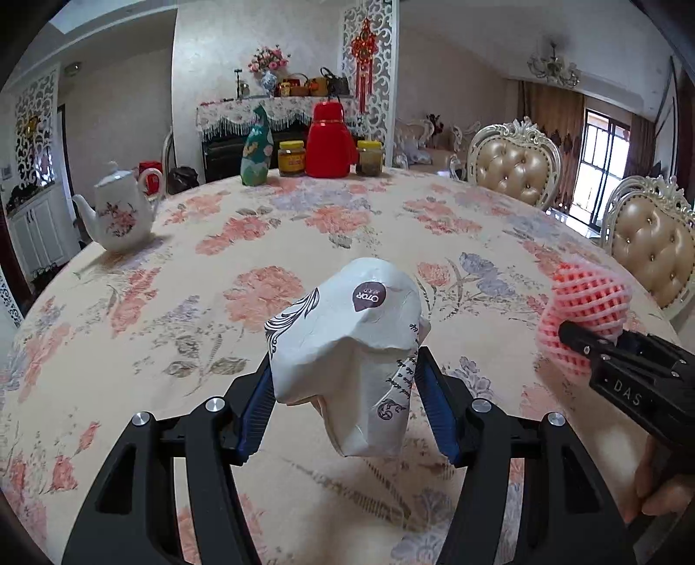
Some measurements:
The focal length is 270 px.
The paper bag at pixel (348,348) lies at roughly 91 mm from the camera.
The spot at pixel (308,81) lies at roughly 2082 mm from the camera.
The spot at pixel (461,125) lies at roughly 3551 mm from the camera.
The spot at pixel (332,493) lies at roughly 125 mm from the camera.
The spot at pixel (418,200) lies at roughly 603 mm from the camera.
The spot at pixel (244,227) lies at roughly 443 mm from the camera.
